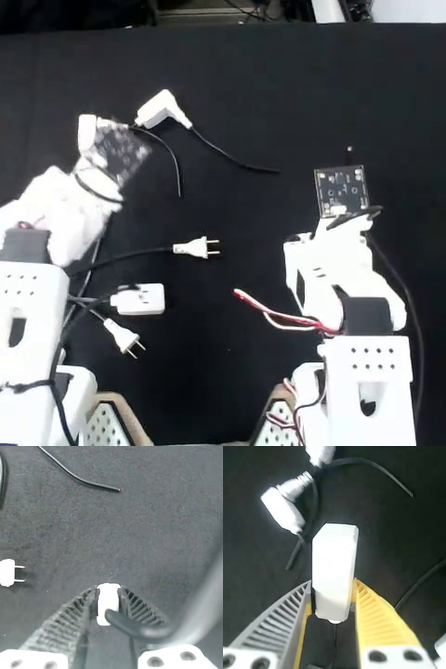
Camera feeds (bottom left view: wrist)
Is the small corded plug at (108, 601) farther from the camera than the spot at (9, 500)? no
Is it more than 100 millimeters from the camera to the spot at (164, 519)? yes
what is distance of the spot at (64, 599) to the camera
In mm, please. 196 millimeters
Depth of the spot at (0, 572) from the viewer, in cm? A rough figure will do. 20 centimeters
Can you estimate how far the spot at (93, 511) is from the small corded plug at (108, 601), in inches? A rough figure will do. 5 inches
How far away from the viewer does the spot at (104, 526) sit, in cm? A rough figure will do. 21 centimeters
